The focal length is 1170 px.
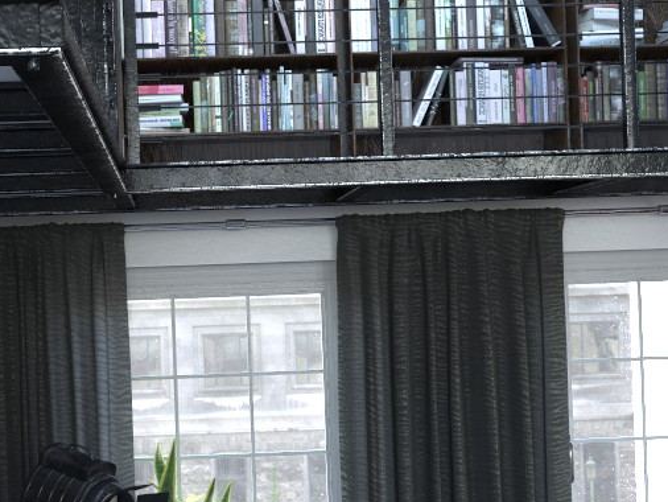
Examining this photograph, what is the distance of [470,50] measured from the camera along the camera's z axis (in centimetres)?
468

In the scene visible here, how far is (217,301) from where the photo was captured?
4935mm

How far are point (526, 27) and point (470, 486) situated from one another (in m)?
1.86

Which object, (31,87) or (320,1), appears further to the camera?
(320,1)

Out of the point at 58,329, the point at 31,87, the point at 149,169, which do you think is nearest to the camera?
the point at 31,87

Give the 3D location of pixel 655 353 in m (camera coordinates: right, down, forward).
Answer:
(1.38, 0.44, 5.18)

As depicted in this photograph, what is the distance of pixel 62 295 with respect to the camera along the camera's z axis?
4590 mm

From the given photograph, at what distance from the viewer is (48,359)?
4610mm

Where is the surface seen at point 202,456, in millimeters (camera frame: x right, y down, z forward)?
(-553, 867, 4885)

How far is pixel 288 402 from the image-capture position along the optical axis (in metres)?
4.96

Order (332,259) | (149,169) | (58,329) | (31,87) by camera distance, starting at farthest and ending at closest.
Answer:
(332,259) > (58,329) > (149,169) > (31,87)

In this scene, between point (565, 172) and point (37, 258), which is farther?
point (37, 258)

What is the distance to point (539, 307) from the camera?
16.0 ft

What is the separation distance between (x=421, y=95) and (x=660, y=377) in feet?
5.35

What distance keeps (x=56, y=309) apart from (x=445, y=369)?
62.9 inches

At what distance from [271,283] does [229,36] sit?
1.05 metres

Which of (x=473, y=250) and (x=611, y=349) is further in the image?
(x=611, y=349)

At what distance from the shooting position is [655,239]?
505 centimetres

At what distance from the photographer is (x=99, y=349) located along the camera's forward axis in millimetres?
4654

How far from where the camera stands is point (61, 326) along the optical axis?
4.58 metres

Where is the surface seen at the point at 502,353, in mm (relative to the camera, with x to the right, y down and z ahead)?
(684, 420, 4848)

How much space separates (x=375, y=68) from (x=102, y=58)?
1.64m

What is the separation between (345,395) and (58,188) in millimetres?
1577
